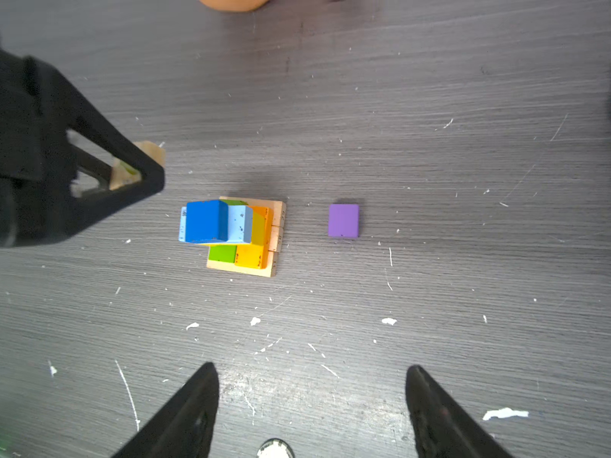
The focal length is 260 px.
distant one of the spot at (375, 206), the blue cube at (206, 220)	the spot at (375, 206)
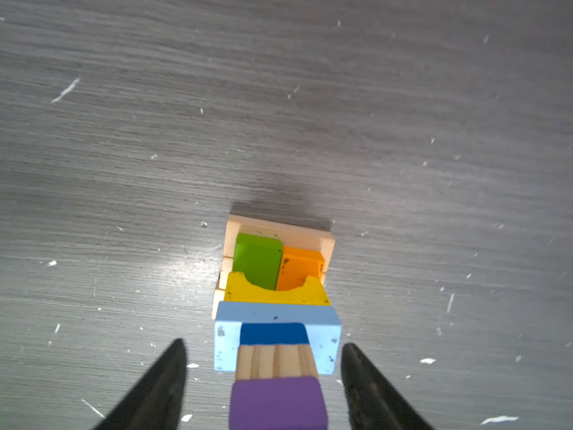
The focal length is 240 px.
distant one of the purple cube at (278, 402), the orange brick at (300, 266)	the orange brick
